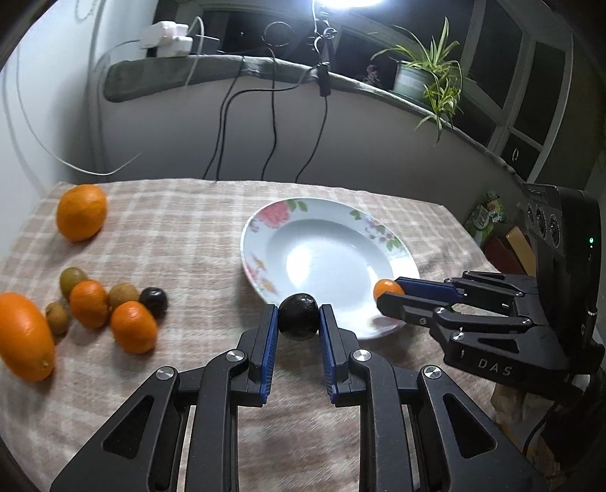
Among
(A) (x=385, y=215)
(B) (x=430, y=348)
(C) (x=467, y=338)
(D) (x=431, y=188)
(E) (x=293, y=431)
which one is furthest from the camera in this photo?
(D) (x=431, y=188)

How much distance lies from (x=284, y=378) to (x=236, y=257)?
4.92 inches

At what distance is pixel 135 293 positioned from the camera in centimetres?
15.0

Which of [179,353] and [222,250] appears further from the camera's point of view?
[222,250]

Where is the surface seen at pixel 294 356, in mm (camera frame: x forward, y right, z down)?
(162, -3, 78)

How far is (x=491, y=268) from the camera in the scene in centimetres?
32.7

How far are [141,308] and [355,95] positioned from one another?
49.4cm

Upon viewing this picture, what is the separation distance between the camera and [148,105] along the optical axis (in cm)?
31.2

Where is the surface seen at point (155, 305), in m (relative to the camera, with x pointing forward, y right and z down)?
(0.150, -0.109, 0.041)

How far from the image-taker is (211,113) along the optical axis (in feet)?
1.19

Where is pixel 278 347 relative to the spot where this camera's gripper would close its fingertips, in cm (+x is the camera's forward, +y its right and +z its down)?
(3.5, -1.5, 3.7)

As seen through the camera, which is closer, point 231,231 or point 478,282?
point 478,282

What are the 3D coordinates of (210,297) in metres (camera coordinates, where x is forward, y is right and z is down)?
(0.184, -0.075, 0.039)

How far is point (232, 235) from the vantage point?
0.807 ft

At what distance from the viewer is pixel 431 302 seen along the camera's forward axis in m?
0.13

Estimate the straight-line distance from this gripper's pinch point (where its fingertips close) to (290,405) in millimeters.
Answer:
70

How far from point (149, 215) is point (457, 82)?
703 mm

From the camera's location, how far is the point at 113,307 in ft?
0.45

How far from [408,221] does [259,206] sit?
0.25 metres

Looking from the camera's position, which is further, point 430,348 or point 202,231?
point 202,231

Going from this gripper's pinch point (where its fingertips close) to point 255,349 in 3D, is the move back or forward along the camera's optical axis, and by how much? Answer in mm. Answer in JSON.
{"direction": "back", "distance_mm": 48}

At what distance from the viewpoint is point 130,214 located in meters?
0.23

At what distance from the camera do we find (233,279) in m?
0.20

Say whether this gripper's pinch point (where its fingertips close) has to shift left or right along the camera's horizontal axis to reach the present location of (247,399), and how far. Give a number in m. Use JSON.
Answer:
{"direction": "left", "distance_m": 0.017}

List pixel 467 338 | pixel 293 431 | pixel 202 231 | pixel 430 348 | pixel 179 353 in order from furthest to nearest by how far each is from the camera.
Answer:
1. pixel 202 231
2. pixel 430 348
3. pixel 179 353
4. pixel 293 431
5. pixel 467 338

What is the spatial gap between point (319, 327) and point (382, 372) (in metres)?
0.05

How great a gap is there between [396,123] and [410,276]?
40.4 centimetres
